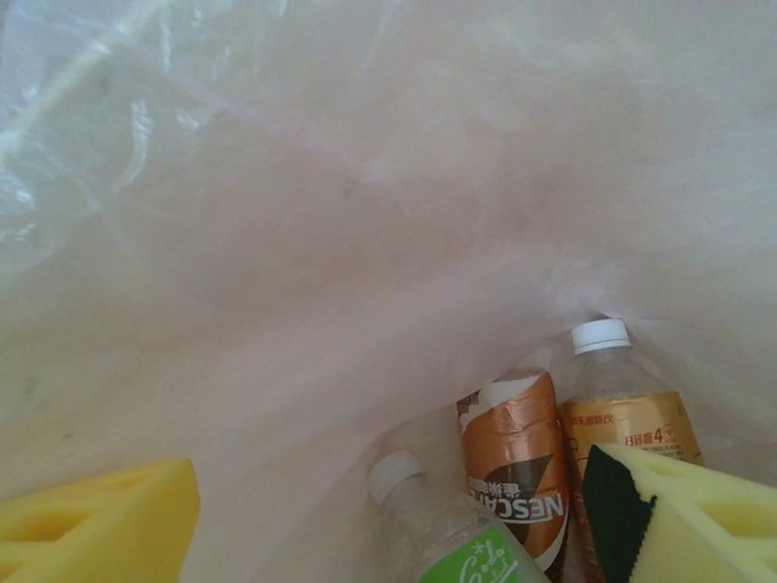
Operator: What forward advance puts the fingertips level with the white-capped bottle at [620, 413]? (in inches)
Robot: Approximately 4.7in
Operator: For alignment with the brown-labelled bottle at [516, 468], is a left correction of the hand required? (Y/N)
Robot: N
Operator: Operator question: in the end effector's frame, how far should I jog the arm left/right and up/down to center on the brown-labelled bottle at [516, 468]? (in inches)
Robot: 2.7in right, 4.8in down
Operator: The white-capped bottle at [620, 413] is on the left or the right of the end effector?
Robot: Right
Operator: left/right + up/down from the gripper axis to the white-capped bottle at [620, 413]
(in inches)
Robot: 4.6in right, 3.4in down
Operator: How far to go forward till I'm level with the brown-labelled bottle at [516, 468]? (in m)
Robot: Approximately 0.119m
